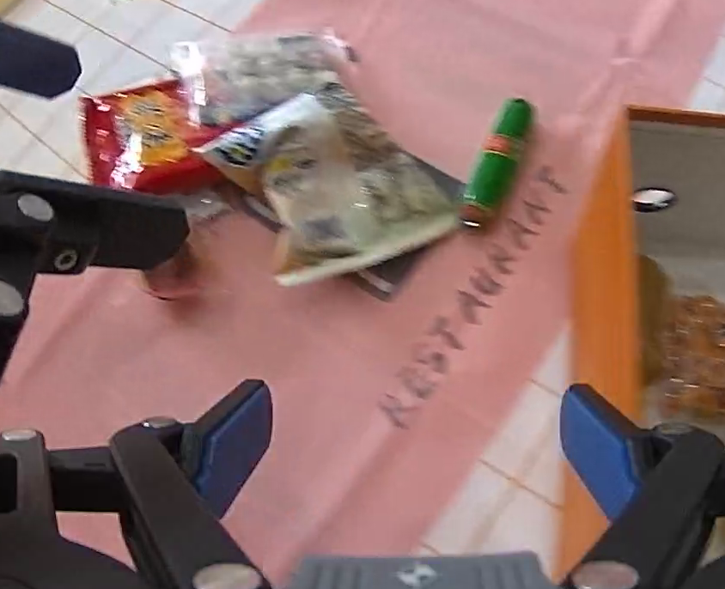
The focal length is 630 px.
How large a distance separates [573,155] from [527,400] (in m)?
0.144

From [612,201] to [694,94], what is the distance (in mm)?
191

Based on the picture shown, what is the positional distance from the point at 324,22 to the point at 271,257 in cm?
17.5

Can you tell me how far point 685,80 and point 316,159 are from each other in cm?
24.3

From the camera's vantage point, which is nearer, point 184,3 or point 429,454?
point 429,454

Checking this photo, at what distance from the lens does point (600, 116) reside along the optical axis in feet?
1.159

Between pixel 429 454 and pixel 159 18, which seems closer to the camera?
pixel 429 454

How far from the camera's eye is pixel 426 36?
15.35 inches

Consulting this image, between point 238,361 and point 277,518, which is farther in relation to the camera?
point 238,361

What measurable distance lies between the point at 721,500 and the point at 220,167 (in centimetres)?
29.2

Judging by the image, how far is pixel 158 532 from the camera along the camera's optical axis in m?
0.066

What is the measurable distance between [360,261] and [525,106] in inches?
5.09

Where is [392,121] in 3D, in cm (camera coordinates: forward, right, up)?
(36.9, 1.7, 10.1)

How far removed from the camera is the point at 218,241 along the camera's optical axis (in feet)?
1.156

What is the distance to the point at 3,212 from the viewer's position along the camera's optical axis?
0.100 metres

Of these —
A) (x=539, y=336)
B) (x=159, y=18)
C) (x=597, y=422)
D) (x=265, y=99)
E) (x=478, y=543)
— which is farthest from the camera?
(x=159, y=18)

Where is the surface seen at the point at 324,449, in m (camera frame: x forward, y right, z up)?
(0.303, -0.019, -0.074)

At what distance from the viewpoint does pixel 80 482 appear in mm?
86

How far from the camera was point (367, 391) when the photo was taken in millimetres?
311

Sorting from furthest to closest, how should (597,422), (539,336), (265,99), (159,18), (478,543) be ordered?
1. (159,18)
2. (265,99)
3. (539,336)
4. (478,543)
5. (597,422)

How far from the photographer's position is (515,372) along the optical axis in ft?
1.004

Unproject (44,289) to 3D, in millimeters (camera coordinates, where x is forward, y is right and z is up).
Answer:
(355, -192, 0)

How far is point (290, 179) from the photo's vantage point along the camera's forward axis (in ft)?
1.044
